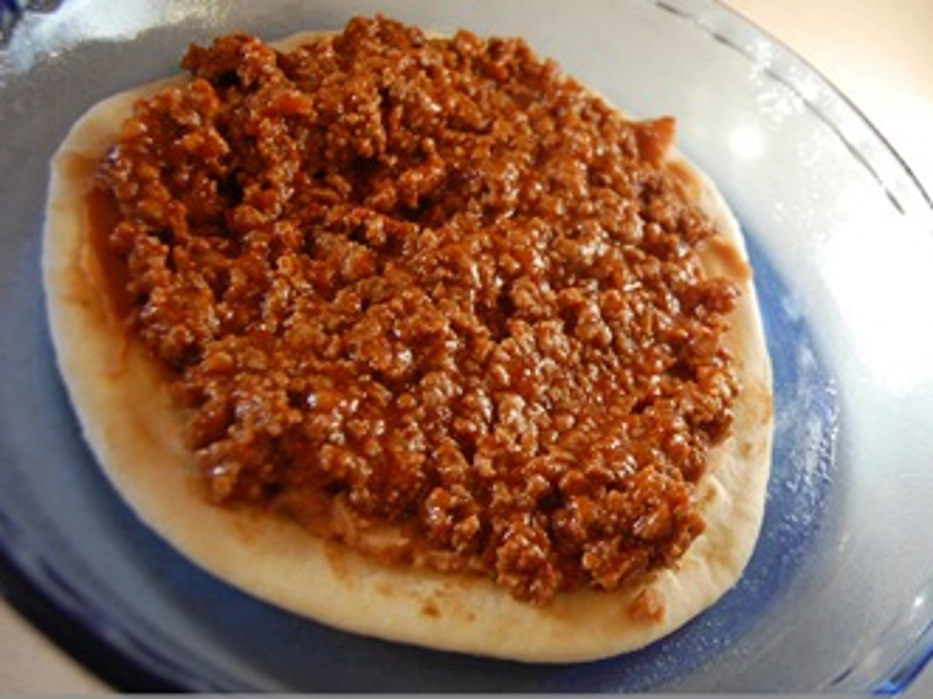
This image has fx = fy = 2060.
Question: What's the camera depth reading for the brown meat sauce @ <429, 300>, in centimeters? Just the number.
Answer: 42.7

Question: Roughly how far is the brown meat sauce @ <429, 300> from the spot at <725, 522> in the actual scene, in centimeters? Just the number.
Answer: 7.8

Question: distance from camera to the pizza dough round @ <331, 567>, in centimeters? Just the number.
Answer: 39.4

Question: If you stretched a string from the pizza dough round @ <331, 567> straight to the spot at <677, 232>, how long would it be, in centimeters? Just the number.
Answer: 12.8

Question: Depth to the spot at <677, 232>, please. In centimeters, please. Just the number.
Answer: 47.7

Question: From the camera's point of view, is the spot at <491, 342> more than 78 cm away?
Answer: nope

